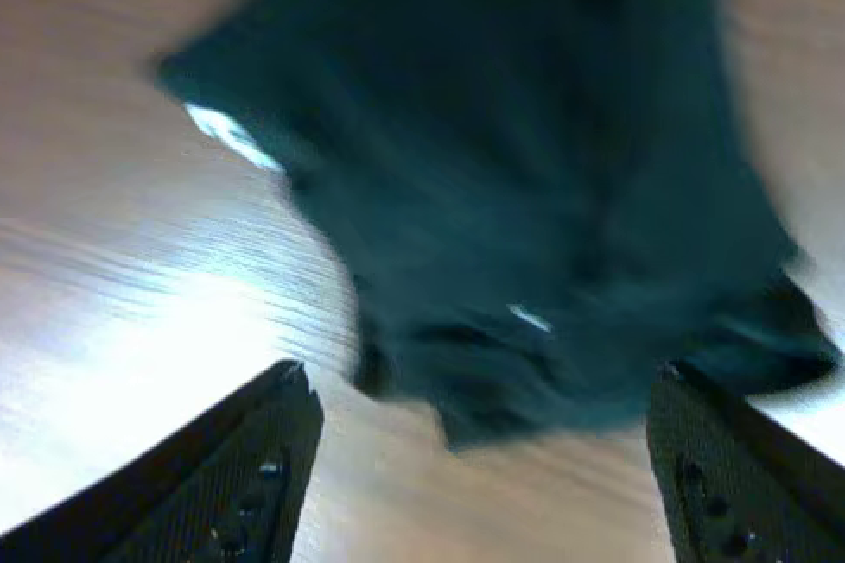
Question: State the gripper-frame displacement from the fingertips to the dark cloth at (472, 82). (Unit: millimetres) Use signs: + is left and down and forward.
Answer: (3, -46, 108)

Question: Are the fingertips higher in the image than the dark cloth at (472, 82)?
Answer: no

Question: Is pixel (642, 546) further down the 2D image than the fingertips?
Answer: yes

